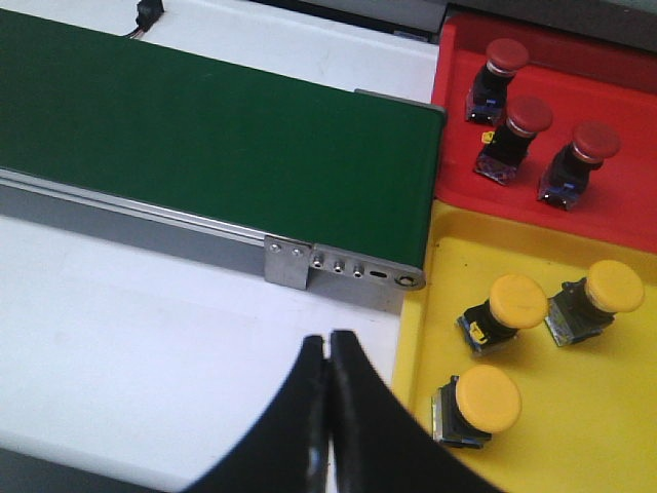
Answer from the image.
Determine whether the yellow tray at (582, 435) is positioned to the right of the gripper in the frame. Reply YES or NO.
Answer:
YES
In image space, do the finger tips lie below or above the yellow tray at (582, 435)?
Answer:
Above
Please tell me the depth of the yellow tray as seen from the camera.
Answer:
Approx. 14.1 in
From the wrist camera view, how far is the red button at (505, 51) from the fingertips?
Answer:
Approx. 16.4 in
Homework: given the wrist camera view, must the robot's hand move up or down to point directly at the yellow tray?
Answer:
Down
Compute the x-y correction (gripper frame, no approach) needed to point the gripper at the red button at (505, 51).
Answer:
Right by 6.0 in, up by 2.5 in
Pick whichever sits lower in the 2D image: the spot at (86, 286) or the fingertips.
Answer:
The fingertips
